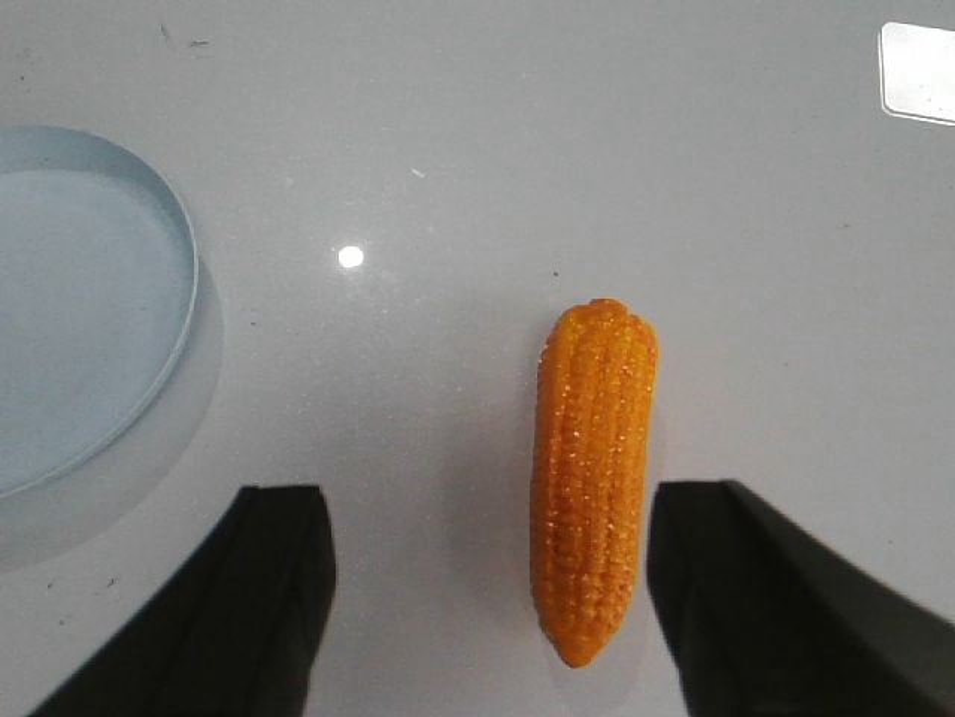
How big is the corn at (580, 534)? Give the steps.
Actual size ≈ 13.8 cm
Edges: (568, 665), (604, 299)
Apparent size = sqrt((604 - 568)^2 + (665 - 299)^2) = 368 px
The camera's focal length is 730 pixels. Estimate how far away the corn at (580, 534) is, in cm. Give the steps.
Distance = focal length * actual size / apparent size = 730 * 13.8 / 368 = 27.4 cm
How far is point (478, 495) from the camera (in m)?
0.305
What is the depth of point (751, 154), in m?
0.379
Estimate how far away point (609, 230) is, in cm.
35.9
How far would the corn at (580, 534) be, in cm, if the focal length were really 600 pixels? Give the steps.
Distance = focal length * actual size / apparent size = 600 * 13.8 / 368 = 22.5 cm
